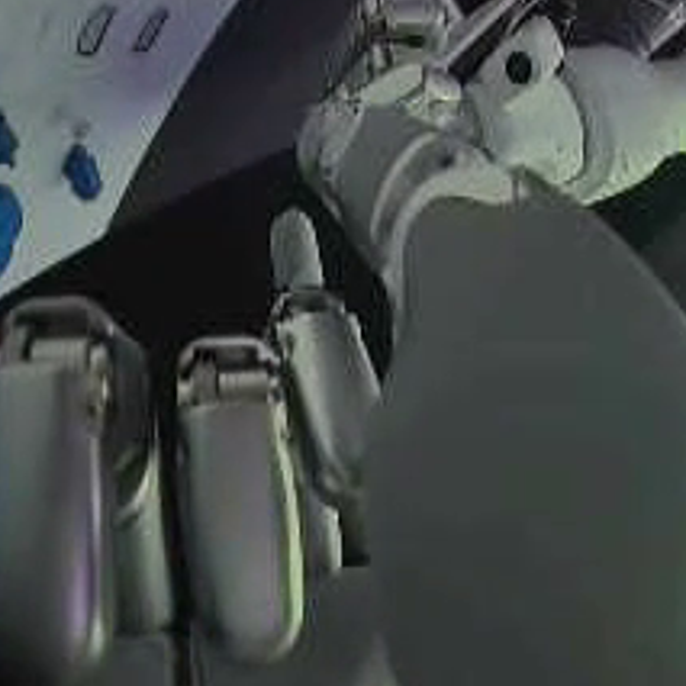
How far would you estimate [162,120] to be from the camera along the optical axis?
288 mm

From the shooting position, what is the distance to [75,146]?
0.217m

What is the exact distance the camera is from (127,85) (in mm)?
213

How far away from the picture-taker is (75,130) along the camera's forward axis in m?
0.203

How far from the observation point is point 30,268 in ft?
0.897

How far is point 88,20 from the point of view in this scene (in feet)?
0.482

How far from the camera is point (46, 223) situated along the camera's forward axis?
0.251 m

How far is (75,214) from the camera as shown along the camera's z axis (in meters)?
0.280
